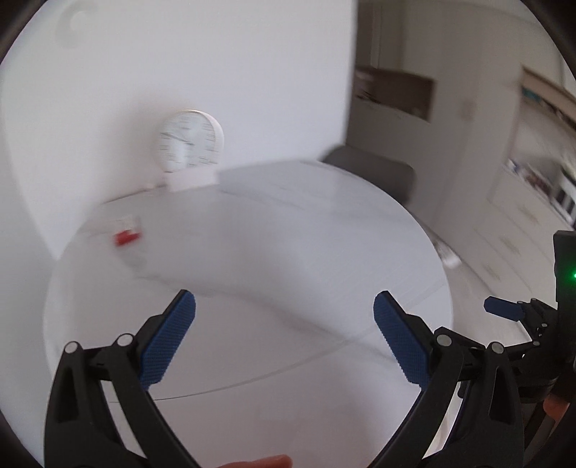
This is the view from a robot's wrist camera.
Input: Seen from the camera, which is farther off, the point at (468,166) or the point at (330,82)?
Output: the point at (468,166)
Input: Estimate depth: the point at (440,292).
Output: about 0.455 m
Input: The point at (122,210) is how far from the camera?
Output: about 0.683 m
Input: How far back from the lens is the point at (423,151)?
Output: about 1.715 m
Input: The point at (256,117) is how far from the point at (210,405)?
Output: about 0.953 m
